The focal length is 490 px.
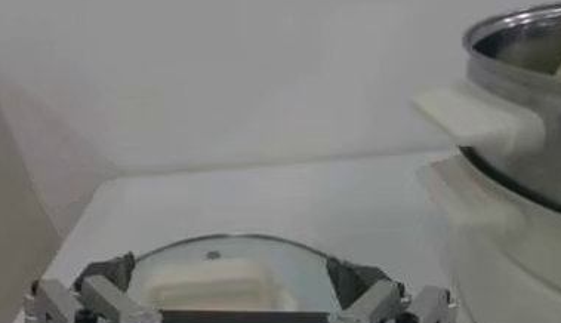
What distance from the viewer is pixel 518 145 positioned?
0.28 meters

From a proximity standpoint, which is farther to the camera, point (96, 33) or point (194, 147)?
point (194, 147)

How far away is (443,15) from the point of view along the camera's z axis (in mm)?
627

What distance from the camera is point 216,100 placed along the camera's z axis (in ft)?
2.18

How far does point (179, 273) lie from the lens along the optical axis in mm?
387

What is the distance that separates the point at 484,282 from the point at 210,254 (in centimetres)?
25.9

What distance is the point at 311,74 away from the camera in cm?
65.4

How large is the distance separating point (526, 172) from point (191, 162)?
48.5 cm

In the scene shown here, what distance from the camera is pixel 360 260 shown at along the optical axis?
49.4 cm

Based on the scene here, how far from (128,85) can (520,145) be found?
0.51m

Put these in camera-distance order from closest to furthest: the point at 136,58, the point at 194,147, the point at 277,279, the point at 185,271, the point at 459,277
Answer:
1. the point at 185,271
2. the point at 459,277
3. the point at 277,279
4. the point at 136,58
5. the point at 194,147

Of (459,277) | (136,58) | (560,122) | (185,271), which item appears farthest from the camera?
(136,58)

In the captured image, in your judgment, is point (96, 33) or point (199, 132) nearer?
point (96, 33)

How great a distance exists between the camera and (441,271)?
1.547ft

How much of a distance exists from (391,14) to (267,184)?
0.27m

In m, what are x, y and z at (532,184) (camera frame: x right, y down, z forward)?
(0.142, 0.013, 0.298)

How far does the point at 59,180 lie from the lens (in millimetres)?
714

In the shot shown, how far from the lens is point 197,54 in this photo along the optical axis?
2.098 ft

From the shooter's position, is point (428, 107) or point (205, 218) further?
point (205, 218)

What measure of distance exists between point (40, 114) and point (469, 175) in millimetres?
581

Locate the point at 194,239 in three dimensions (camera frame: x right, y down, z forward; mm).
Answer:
(-97, 87, 540)

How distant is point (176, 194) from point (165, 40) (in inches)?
8.10

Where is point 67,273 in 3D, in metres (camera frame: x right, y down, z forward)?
(-0.232, 0.122, 0.507)
